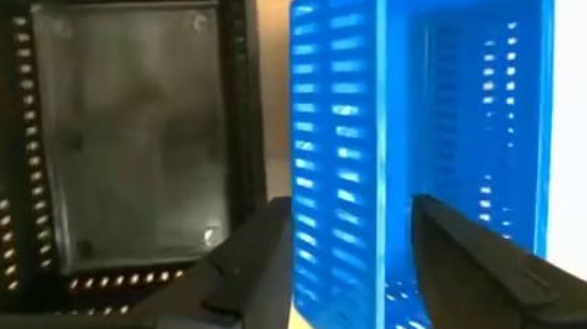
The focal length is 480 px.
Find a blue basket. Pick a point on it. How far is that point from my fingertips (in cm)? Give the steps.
Where the fingertips would meet: pixel (358, 215), depth ~ 10.9 cm
Blue basket: pixel (422, 148), depth ~ 26.7 cm
Ahead = object depth - fingertip depth = 26.7 - 10.9 = 15.8 cm
Right of the fingertips ~ 5.1 cm
Down from the fingertips ~ -1.1 cm
Distance = sqrt(ahead**2 + right**2 + down**2) = sqrt(15.8**2 + 5.1**2 + (-1.1)**2) = 16.6 cm
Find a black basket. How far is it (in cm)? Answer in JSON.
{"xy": [98, 110], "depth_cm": 23.0}
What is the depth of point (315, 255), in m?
0.193
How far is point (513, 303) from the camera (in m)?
0.062
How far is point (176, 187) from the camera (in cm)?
24.0
